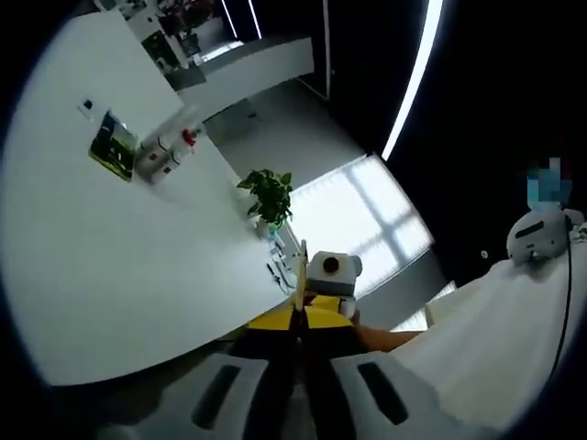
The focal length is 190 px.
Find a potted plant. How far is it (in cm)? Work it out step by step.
Pixel: (270, 187)
Edge pixels: (260, 171), (281, 225)
Size in pixels = √((281 - 260)² + (225 - 171)²) = 58 px
True size ≈ 36.5 cm
Distance from the camera = focal length · true size / size in pixels = 190 · 36.5 / 58 = 119.6 cm
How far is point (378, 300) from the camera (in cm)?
222.3
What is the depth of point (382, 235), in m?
2.495
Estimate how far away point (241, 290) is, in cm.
53.9
